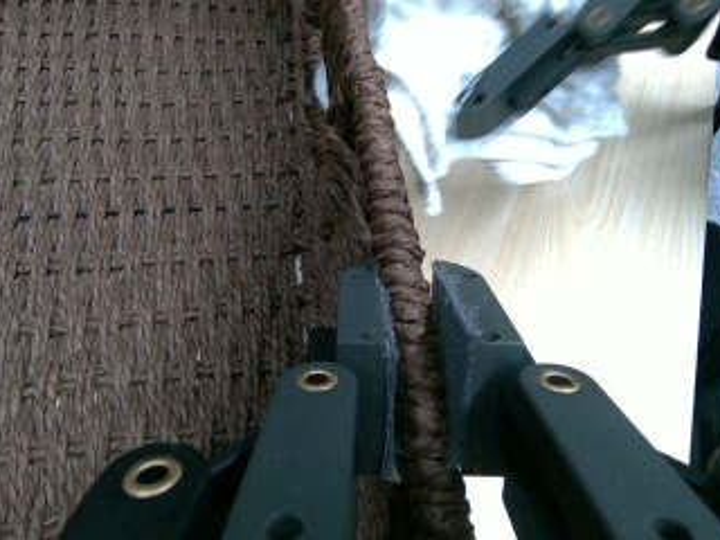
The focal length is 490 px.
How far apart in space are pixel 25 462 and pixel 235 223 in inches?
4.90

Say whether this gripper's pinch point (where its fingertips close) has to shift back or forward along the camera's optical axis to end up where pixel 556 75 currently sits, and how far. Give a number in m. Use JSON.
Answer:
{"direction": "forward", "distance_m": 0.024}

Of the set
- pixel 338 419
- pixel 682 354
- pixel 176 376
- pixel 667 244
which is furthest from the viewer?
pixel 667 244

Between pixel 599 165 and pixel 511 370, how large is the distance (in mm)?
254

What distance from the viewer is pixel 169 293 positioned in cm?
21.5

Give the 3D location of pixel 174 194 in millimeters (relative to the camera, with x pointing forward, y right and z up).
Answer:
(237, -90, 37)

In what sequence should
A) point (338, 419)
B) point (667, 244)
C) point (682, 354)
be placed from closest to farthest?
point (338, 419) < point (682, 354) < point (667, 244)

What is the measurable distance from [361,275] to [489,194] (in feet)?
0.58

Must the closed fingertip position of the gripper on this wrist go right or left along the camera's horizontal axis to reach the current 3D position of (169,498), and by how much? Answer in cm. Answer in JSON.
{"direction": "left", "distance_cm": 3.2}

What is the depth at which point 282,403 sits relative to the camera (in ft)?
0.22

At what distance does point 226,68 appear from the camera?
276 millimetres

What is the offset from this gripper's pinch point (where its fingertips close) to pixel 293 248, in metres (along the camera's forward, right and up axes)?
(0.112, -0.041, 0.017)

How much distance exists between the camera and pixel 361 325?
8.4 centimetres

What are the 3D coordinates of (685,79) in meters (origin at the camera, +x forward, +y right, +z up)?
(0.338, 0.228, 0.134)

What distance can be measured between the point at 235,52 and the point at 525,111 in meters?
0.20

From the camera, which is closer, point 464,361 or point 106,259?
point 464,361

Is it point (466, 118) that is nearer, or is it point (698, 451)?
point (466, 118)

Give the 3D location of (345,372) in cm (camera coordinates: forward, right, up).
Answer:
(7.4, -0.2, -1.5)

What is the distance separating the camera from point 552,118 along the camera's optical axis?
16.1cm

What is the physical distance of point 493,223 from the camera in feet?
0.84

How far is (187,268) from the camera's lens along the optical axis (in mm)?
221

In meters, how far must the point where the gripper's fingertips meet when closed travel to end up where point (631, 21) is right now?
0.10

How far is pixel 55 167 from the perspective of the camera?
236 mm

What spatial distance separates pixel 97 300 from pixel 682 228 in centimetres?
30.2

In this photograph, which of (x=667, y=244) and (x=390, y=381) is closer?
(x=390, y=381)

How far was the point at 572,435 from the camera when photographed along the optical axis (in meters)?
0.06

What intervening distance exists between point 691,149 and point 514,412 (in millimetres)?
315
